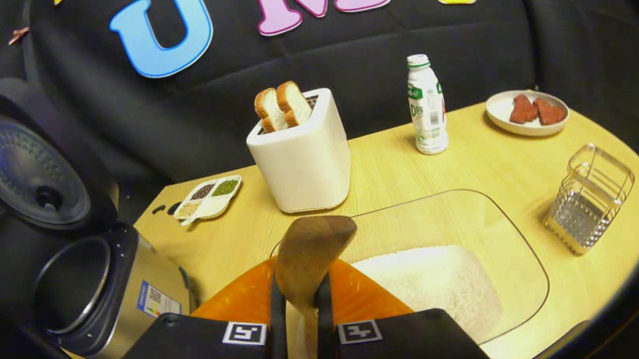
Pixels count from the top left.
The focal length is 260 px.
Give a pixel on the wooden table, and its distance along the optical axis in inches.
<485, 162>, 15 inches
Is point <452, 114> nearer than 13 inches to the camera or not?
no
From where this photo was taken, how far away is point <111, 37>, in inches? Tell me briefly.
Estimated at 17 inches.
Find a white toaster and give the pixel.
<301, 158>
